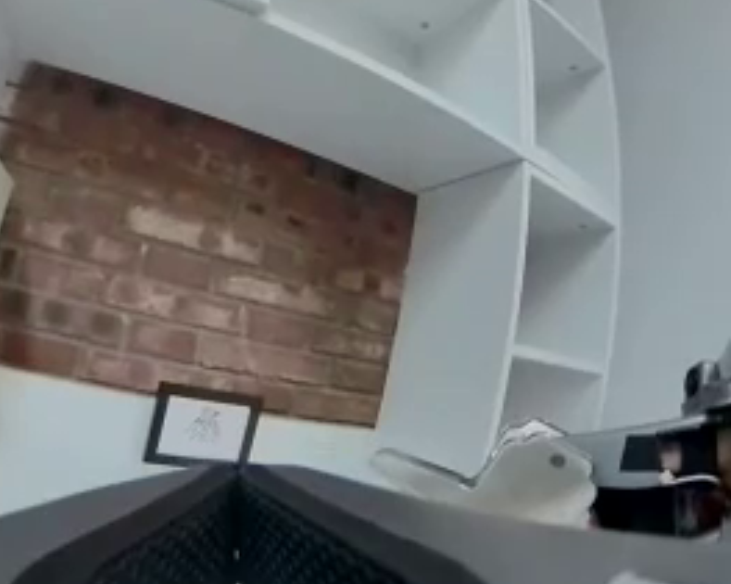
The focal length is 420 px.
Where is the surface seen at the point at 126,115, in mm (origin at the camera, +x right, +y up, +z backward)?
(-359, 278, -541)

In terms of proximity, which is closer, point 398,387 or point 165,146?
point 165,146

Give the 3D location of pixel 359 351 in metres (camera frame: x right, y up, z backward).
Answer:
(-0.009, -0.112, -0.800)

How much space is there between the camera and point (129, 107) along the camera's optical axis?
0.543 m

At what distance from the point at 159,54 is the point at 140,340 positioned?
41.1 centimetres

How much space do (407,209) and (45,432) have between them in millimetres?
748

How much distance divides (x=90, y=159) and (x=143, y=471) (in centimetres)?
45.7

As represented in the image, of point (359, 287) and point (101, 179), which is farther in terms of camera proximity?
point (359, 287)

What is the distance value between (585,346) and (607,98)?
0.480m

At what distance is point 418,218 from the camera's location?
0.759 meters

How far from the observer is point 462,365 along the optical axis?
0.604m

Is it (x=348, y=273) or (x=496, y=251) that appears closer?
(x=496, y=251)

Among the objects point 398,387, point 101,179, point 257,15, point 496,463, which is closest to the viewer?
point 496,463

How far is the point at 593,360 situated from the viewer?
722 millimetres

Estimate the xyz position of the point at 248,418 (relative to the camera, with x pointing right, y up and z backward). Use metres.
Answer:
(-0.159, -0.183, -0.570)

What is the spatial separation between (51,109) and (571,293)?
0.934 metres

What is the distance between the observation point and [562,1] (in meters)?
0.887

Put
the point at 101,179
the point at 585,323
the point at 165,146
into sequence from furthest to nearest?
the point at 585,323
the point at 165,146
the point at 101,179

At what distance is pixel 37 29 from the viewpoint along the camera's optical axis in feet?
1.118

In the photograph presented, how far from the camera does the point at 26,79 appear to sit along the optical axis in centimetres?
44.4

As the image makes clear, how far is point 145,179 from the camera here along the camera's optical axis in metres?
0.564

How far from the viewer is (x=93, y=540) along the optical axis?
55 millimetres

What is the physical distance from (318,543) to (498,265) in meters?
0.557
